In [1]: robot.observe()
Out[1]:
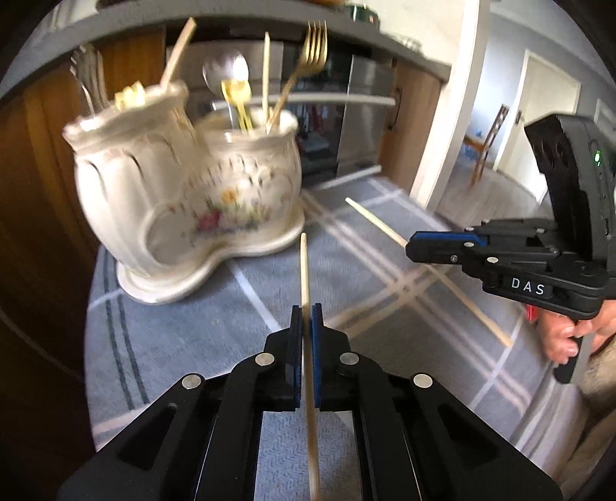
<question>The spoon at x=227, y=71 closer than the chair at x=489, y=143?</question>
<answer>Yes</answer>
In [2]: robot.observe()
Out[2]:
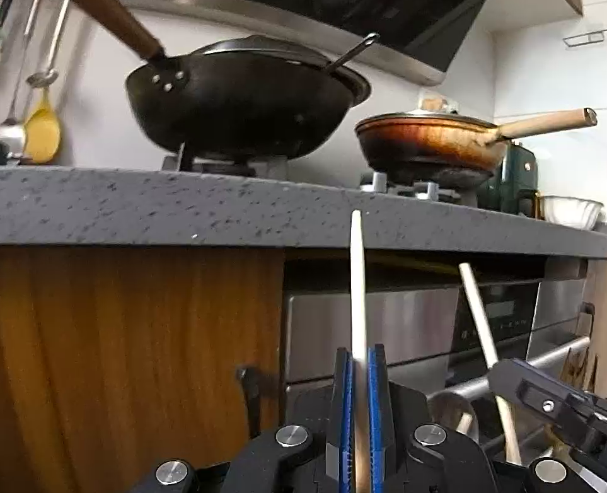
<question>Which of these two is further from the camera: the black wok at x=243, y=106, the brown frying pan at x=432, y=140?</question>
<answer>brown frying pan</answer>
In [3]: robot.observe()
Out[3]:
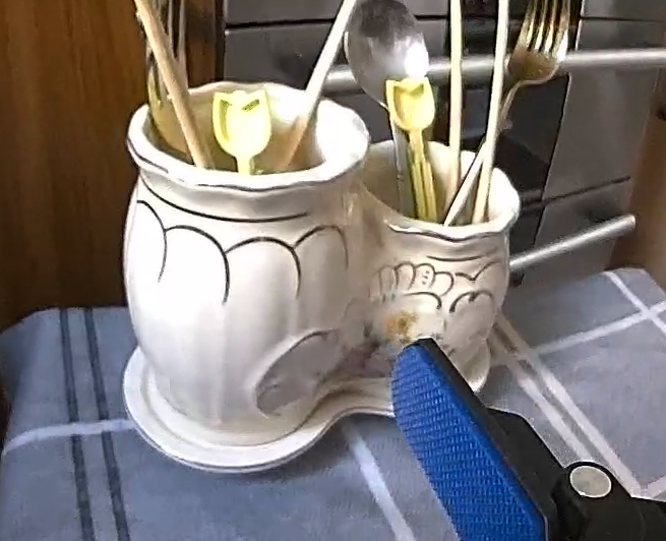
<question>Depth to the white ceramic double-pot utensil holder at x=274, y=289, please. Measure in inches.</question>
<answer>8.1</answer>
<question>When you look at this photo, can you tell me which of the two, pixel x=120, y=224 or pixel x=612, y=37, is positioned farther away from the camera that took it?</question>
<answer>pixel x=612, y=37</answer>
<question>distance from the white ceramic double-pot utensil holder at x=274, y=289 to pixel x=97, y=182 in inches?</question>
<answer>10.3</answer>
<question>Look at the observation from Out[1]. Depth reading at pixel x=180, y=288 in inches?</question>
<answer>6.3</answer>
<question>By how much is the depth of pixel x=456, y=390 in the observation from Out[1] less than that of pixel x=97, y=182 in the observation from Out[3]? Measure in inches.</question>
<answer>10.8</answer>
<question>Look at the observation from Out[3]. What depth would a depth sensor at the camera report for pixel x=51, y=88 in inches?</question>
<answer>14.1</answer>
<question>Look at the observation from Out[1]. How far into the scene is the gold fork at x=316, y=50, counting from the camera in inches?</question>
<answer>6.3</answer>
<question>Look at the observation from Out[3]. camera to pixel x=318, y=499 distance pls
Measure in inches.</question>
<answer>10.7</answer>
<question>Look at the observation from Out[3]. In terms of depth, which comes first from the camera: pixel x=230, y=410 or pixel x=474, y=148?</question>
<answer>pixel x=230, y=410</answer>
